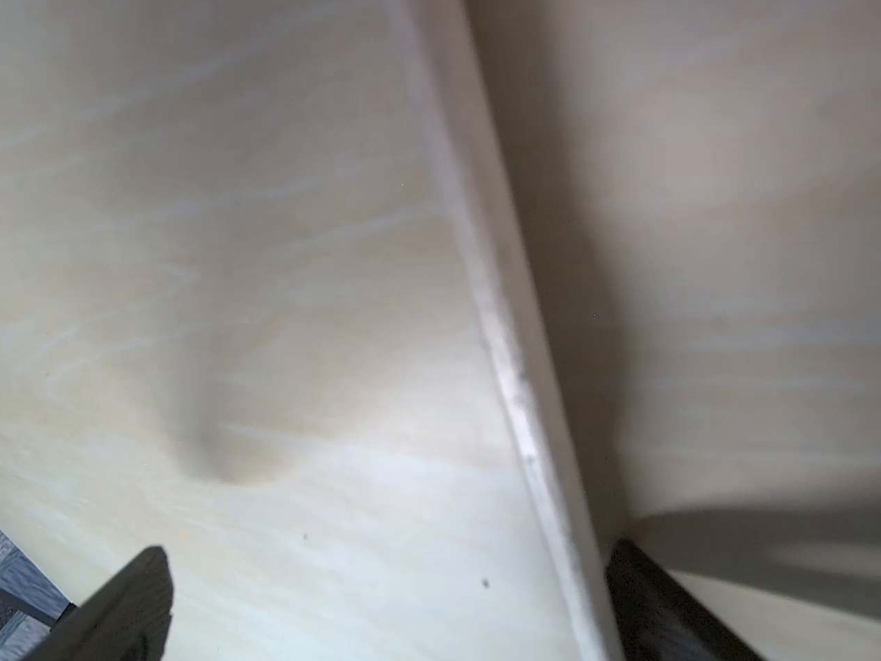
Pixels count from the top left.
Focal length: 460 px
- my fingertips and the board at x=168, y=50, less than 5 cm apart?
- No
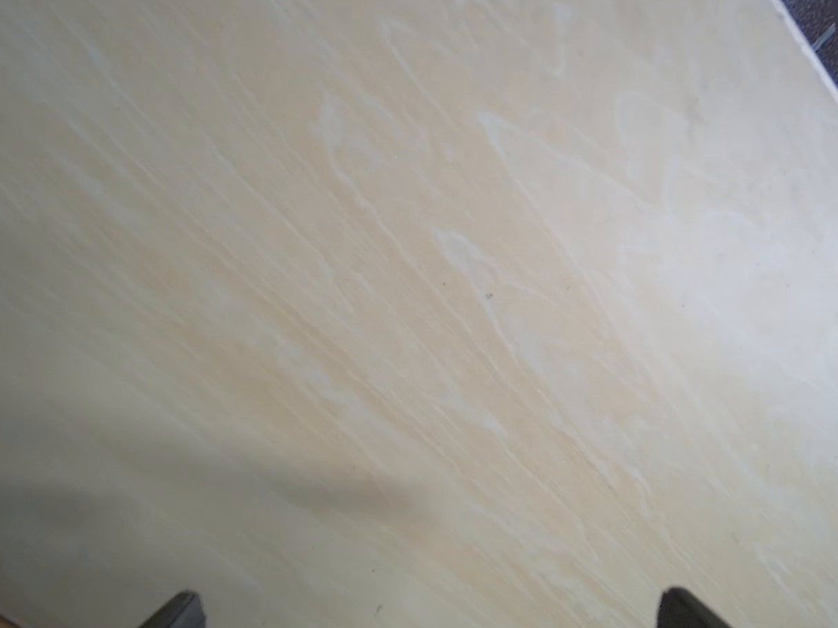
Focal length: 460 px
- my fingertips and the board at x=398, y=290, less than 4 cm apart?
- No
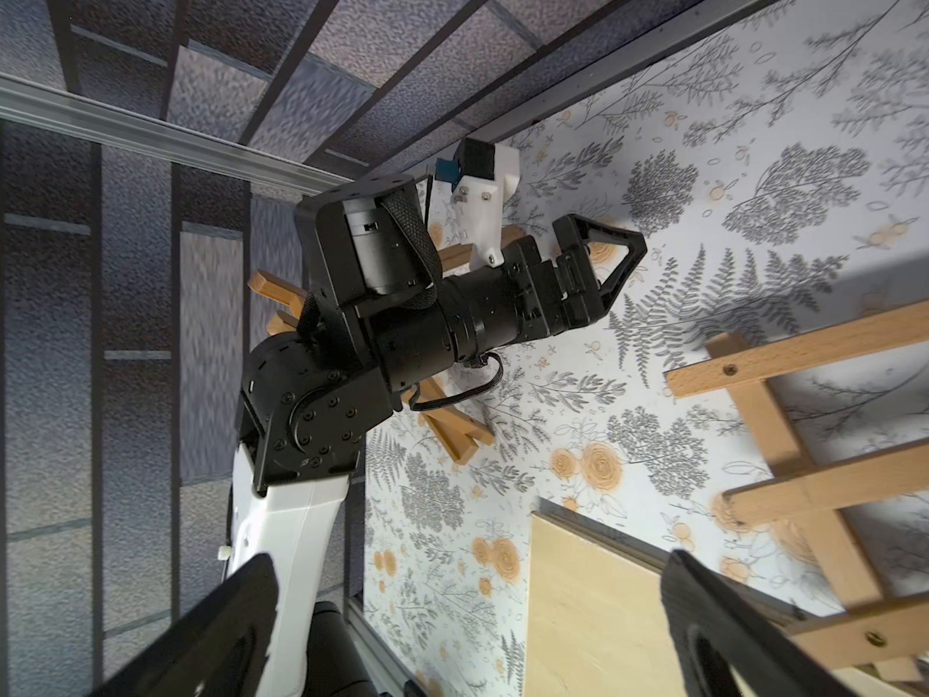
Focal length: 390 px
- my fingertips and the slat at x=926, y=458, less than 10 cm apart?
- No
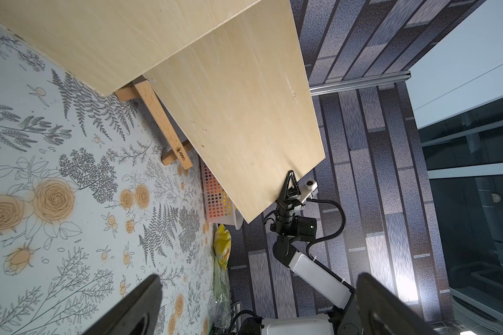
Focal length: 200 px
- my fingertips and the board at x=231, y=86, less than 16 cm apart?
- No
